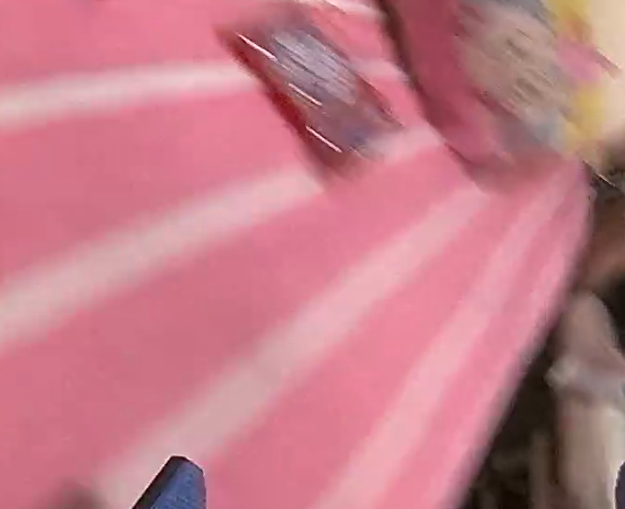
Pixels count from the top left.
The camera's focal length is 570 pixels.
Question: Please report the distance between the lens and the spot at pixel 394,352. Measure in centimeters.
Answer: 29.6 cm

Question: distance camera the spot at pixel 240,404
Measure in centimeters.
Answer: 20.4 cm

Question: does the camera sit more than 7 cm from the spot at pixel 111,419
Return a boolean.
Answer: True

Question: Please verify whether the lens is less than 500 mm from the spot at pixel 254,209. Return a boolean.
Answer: True

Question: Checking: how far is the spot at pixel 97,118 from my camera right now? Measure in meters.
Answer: 0.205 m

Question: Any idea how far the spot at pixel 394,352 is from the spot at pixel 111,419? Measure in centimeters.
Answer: 17.1 cm

